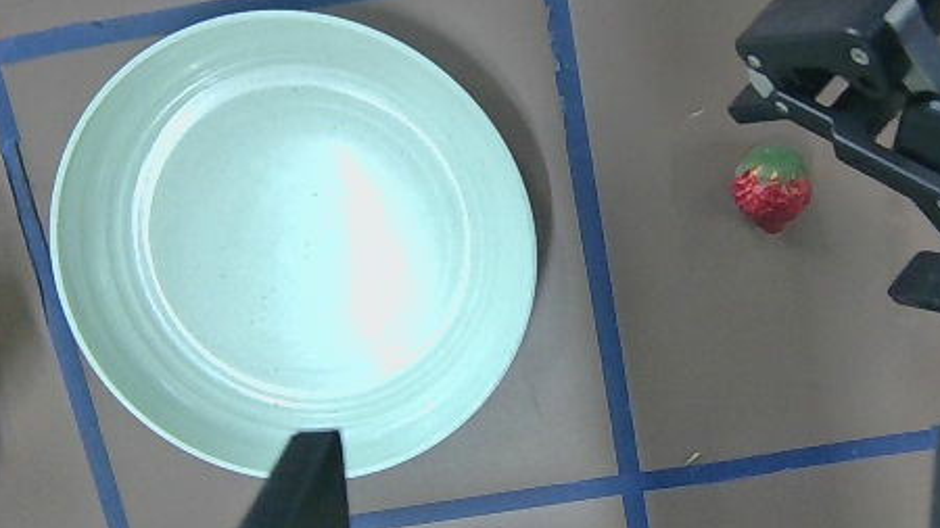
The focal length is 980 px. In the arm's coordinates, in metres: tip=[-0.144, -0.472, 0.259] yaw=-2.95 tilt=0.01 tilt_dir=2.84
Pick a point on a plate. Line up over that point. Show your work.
Plate: pixel (293, 245)
Spot straight below the gripper: (604, 172)
Error right in the picture ≈ -0.134 m
Error up in the picture ≈ -0.028 m
Picture right, in the arm's axes = (cos(yaw), sin(yaw)) = (cos(-2.95), sin(-2.95)) = (-0.982, -0.190)
Picture up, in the arm's axes = (-sin(yaw), cos(yaw)) = (0.190, -0.982)
Move = error right · picture right + error up · picture up = -0.134 · (-0.982, -0.190) + (-0.028) · (0.190, -0.982) = (0.126, 0.053) m
New position = tip + move = (-0.144, -0.472) + (0.126, 0.053) = (-0.018, -0.419) m
Length of the move = √(0.126² + 0.053²) = 0.137 m
Lined up already (within 0.02 m)? 0.137 ≥ 0.02, so no
